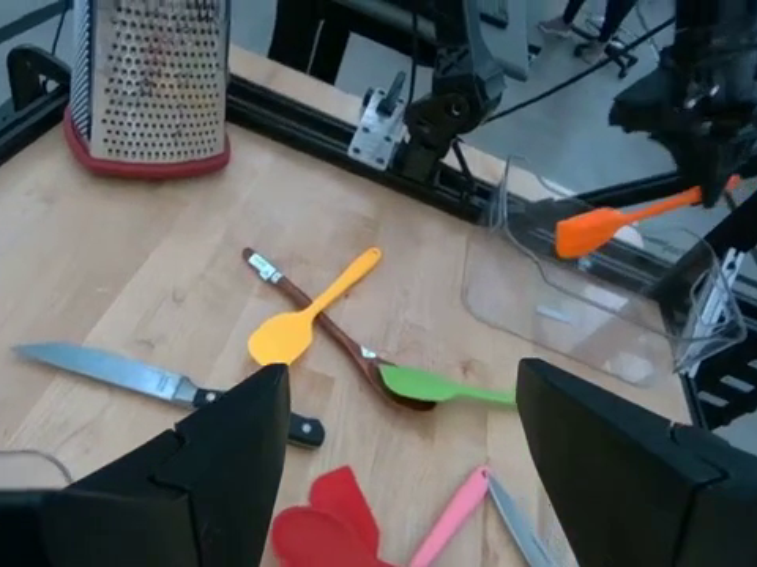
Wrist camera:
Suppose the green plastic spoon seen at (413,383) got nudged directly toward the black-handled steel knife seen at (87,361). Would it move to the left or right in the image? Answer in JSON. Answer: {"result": "left"}
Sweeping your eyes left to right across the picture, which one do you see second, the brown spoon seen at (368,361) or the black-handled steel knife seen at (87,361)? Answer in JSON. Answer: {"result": "the brown spoon"}
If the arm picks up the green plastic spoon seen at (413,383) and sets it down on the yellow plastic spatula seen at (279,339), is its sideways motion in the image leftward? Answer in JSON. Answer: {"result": "yes"}
